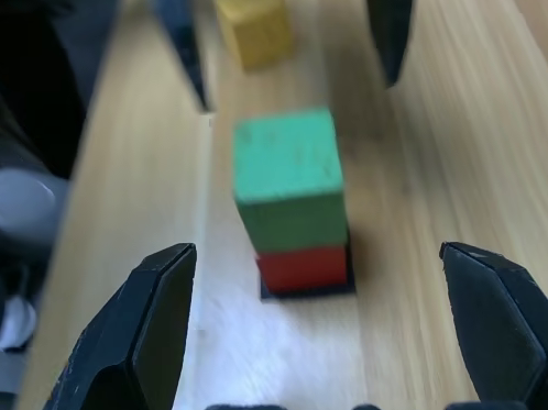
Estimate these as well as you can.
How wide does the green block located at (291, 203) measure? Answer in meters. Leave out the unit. 0.040
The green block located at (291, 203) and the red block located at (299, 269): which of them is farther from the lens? red block
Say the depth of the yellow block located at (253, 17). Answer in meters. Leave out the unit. 0.285
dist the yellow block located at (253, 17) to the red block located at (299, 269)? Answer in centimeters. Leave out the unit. 18.4
